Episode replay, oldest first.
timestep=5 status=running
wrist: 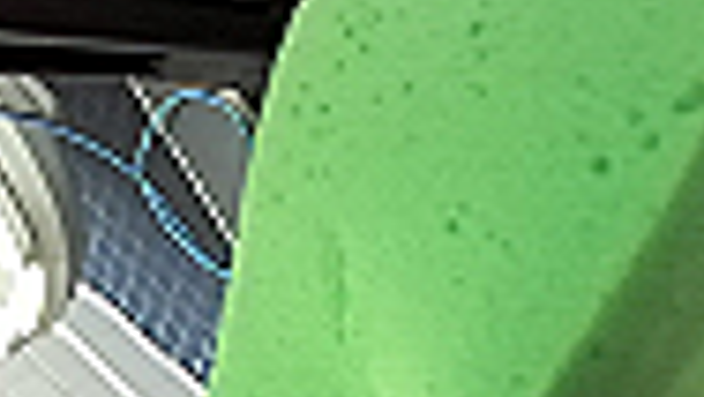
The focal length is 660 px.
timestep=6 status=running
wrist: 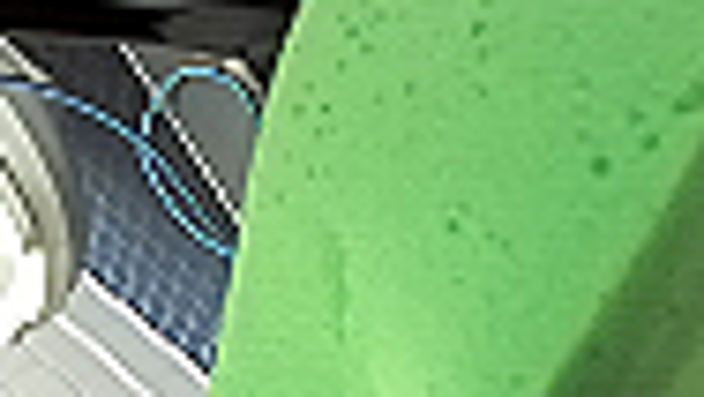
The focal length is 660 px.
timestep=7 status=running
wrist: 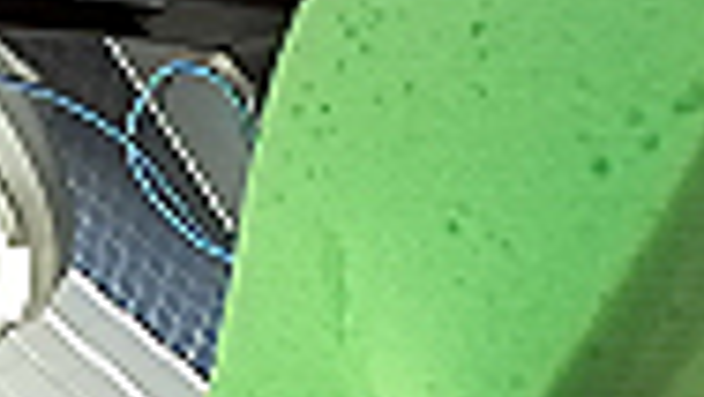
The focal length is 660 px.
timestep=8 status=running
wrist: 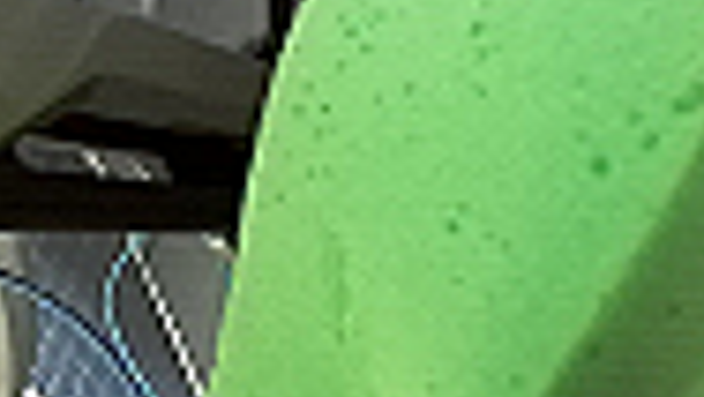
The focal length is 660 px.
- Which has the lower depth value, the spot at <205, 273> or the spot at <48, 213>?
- the spot at <48, 213>
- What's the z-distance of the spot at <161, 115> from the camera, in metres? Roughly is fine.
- 0.27 metres
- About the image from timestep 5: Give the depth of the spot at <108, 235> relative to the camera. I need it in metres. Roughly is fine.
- 1.24 metres
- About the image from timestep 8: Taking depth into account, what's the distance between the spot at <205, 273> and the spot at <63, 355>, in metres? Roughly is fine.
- 0.74 metres
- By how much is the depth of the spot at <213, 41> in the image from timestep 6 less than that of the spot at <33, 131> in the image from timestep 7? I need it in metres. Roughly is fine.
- 0.25 metres
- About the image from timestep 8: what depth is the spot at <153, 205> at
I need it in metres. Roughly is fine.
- 0.26 metres
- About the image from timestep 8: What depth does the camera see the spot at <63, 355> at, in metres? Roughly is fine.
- 1.16 metres
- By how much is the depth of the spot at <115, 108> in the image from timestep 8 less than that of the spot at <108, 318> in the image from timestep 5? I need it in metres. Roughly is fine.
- 1.10 metres
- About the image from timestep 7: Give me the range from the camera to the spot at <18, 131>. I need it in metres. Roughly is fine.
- 0.67 metres
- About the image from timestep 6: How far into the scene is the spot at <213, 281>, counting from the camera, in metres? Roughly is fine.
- 1.13 metres
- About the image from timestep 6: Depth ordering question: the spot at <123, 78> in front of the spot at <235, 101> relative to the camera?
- no
